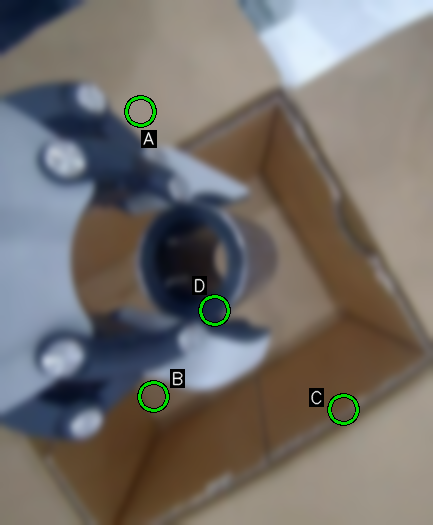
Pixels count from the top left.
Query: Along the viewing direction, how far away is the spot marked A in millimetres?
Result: 188
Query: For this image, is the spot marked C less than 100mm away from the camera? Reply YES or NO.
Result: NO
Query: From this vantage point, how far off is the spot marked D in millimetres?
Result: 103
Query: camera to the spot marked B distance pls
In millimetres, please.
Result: 346
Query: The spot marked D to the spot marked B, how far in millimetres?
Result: 301
